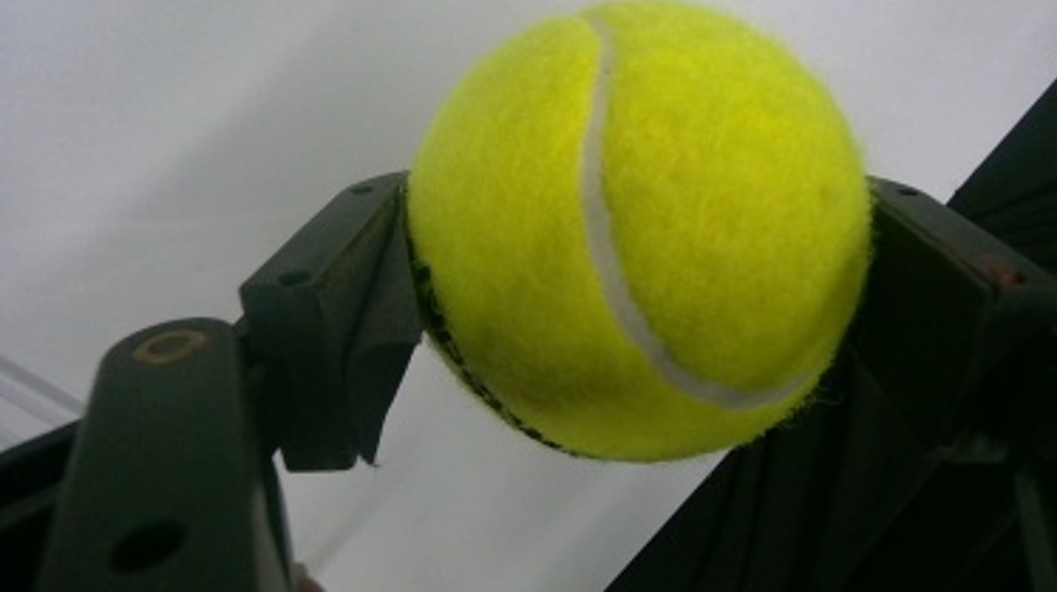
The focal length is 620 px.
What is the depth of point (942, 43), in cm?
22.0
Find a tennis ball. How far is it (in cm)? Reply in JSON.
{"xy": [639, 202], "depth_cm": 7.0}
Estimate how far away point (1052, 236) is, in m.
0.313
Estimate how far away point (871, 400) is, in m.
0.271
